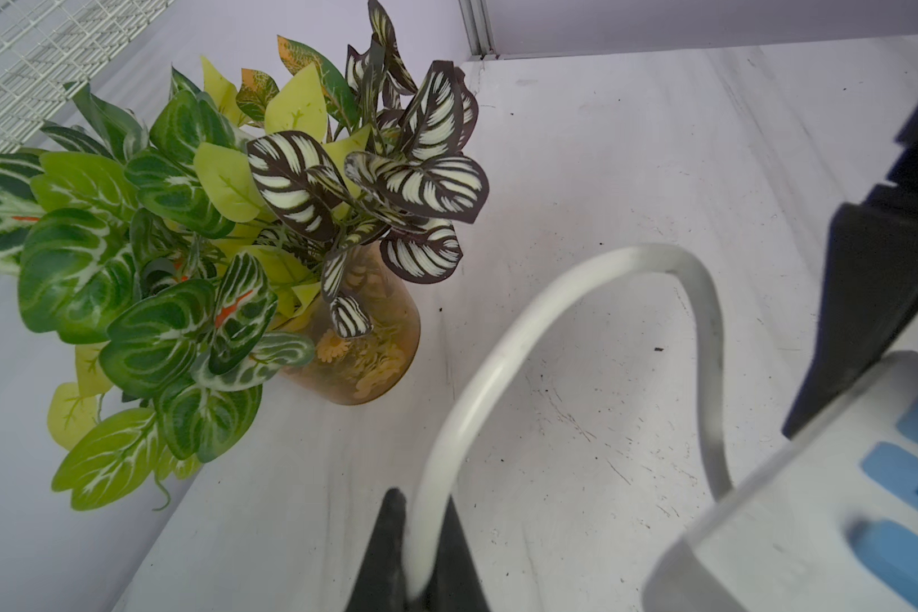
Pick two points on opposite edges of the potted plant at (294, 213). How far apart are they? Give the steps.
Real span: about 22.4 cm
Opposite edges: (27, 326), (466, 141)
Span in the image = sqrt((466 - 27)^2 + (326 - 141)^2) = 476 px
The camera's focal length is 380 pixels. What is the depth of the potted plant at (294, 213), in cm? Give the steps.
Distance = focal length * real span / span in the image = 380 * 22.4 / 476 = 17.9 cm
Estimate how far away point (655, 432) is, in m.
0.29
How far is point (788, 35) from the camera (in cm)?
47.2
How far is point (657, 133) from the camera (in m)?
0.43
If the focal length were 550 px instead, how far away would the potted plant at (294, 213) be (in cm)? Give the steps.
Distance = focal length * real span / span in the image = 550 * 22.4 / 476 = 25.9 cm
